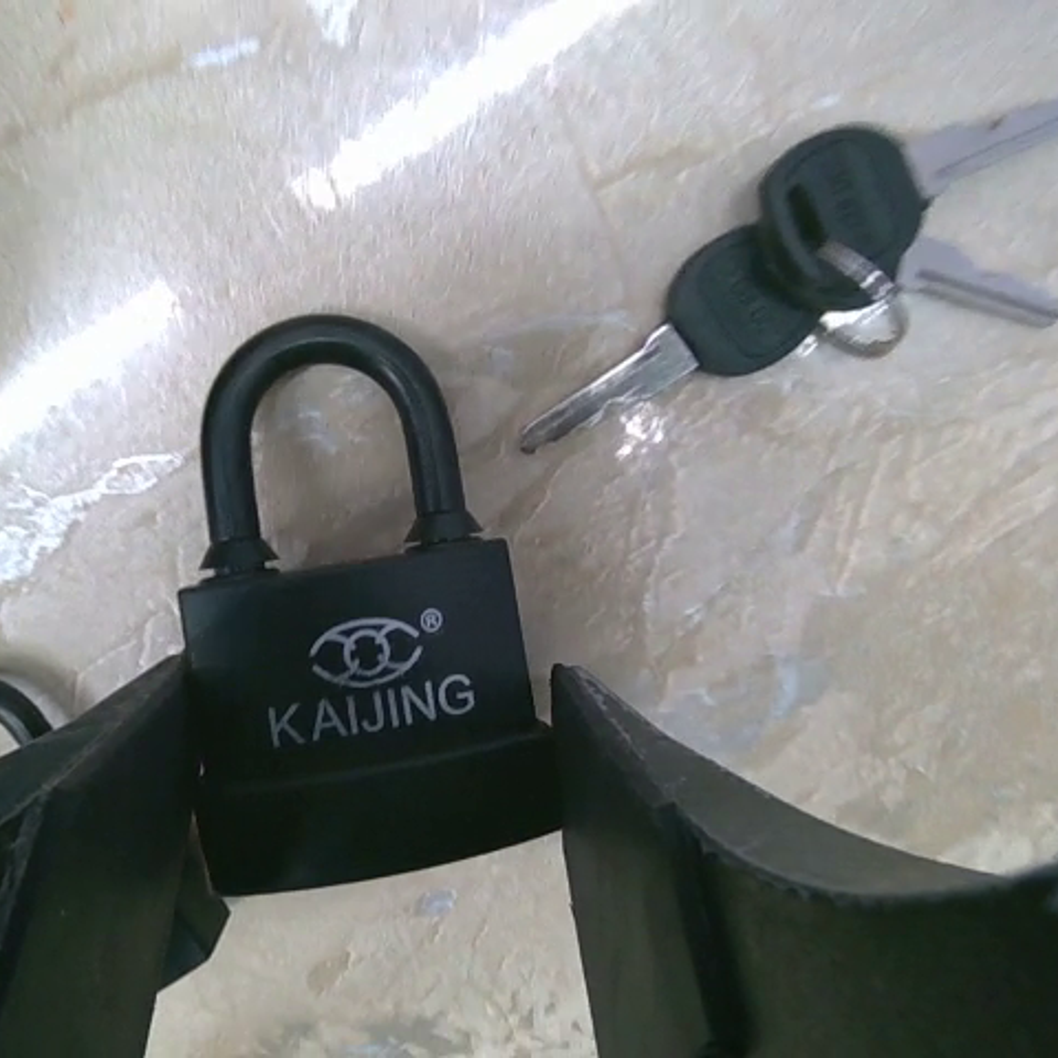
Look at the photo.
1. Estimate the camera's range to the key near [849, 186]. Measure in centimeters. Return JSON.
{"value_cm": 12.4}
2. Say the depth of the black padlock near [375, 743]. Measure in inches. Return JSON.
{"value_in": 5.0}
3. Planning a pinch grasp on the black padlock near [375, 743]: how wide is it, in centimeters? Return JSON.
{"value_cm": 5.1}
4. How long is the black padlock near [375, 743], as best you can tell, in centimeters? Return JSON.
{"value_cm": 8.8}
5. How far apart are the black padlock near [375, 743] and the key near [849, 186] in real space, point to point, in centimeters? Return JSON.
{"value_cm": 10.7}
